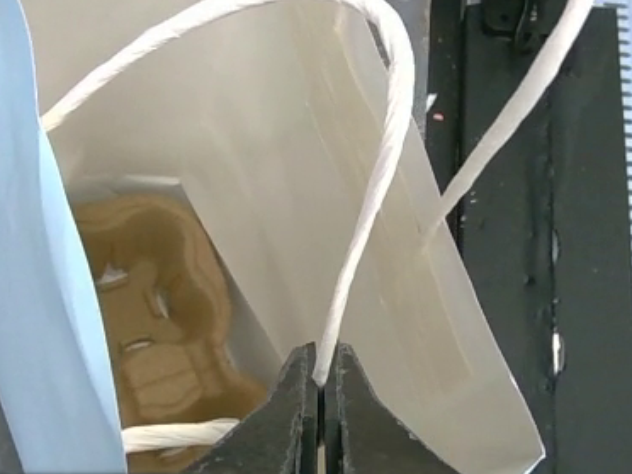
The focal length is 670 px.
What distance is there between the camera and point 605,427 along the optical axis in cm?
39.5

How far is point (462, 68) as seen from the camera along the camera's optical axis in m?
0.484

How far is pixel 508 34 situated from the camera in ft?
1.600

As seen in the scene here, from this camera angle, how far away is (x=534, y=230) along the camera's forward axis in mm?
439

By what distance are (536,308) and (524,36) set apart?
0.199 meters

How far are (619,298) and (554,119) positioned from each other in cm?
13.2

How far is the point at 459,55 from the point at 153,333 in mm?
293

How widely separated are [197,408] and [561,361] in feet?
0.733

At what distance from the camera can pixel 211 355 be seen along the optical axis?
0.390 meters

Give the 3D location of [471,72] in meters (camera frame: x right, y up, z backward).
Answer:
(0.111, 0.117, -0.481)

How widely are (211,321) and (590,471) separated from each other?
0.243m

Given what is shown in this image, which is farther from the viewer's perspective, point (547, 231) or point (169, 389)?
point (547, 231)

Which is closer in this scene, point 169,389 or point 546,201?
point 169,389

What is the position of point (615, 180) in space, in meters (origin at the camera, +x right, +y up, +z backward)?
(0.204, 0.038, -0.450)

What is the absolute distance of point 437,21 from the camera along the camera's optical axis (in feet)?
1.642

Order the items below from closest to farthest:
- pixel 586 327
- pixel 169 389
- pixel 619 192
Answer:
pixel 169 389 < pixel 586 327 < pixel 619 192

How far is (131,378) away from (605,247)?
31.2 cm

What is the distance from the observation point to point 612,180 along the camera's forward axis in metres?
0.450

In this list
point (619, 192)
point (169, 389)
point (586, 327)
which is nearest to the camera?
point (169, 389)

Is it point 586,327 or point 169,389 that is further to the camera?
point 586,327

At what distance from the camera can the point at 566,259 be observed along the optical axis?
431 mm

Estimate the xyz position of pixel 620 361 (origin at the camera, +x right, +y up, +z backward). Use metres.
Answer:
(0.192, -0.078, -0.409)

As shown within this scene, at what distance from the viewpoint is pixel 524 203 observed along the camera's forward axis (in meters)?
0.445
